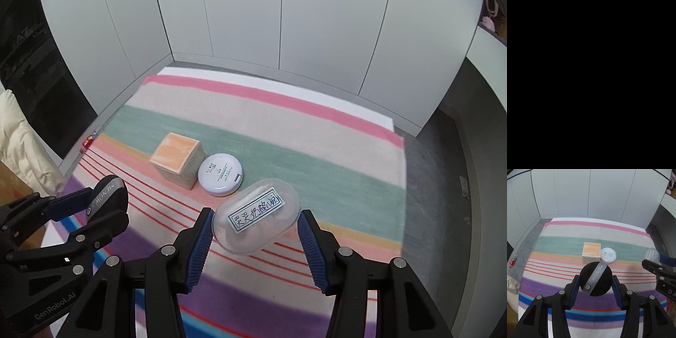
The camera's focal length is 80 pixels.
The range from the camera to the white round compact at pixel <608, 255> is 25.1 cm.
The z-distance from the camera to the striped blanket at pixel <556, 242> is 29.4 cm.
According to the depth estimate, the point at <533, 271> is 22.0 cm from the camera.
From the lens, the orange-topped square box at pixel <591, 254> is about 21.8 cm away.
